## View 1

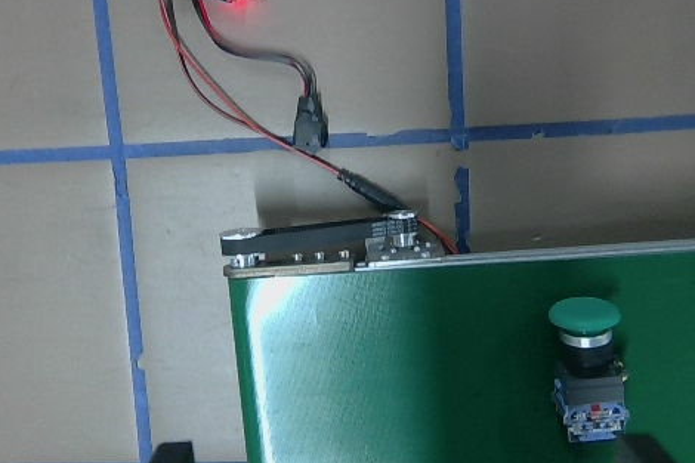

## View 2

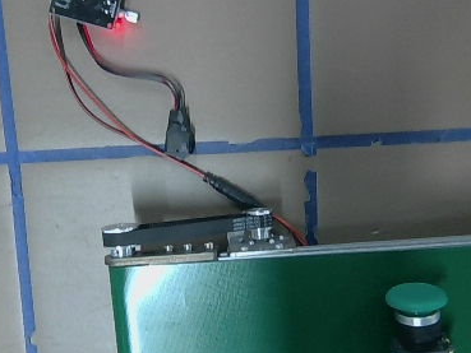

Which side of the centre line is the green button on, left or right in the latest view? Right.
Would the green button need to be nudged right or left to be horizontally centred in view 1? Left.
